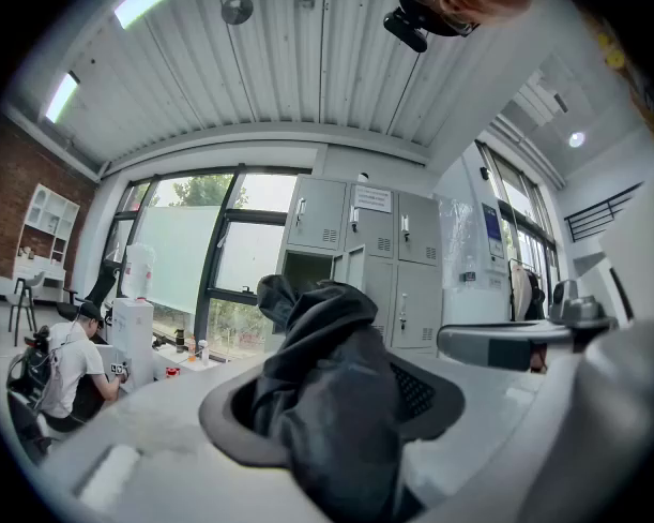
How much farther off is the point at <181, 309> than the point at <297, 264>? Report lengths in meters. by 0.51 m
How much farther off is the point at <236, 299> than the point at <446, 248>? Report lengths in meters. by 0.52 m
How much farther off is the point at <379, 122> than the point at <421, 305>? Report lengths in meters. by 0.51 m
